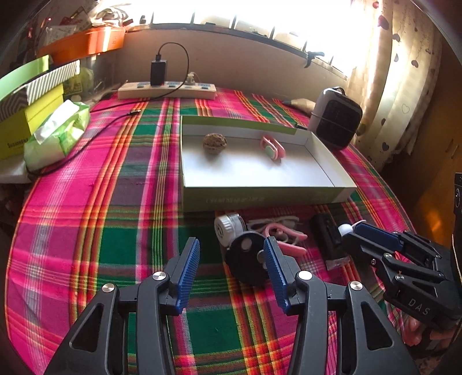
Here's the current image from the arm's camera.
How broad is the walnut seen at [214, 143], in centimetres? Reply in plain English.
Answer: The true width of the walnut seen at [214, 143] is 3.1 centimetres.
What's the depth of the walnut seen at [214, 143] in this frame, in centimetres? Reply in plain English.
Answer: The range from the camera to the walnut seen at [214, 143] is 22.3 centimetres.
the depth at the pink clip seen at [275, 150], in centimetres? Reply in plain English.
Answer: In this image, the depth of the pink clip seen at [275, 150] is roughly 25.8 centimetres.
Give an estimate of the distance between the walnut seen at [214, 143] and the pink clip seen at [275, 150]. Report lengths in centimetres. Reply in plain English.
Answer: Measured point to point, the walnut seen at [214, 143] and the pink clip seen at [275, 150] are 9.5 centimetres apart.
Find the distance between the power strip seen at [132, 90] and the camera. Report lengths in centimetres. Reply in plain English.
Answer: The estimated depth of the power strip seen at [132, 90] from the camera is 33.2 centimetres.
